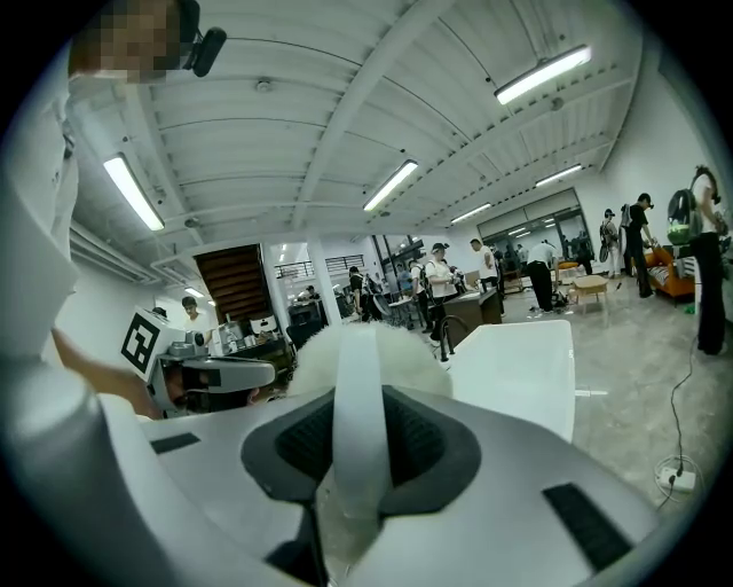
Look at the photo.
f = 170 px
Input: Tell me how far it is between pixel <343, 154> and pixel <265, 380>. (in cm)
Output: Just about 247.6 cm.
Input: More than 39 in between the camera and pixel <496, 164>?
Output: yes
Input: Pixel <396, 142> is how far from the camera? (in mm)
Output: Maybe 1743 mm.
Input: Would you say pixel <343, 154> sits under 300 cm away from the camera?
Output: yes
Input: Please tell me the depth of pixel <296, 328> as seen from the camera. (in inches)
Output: Roughly 88.6 in.
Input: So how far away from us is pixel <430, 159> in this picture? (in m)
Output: Depth: 2.156 m.
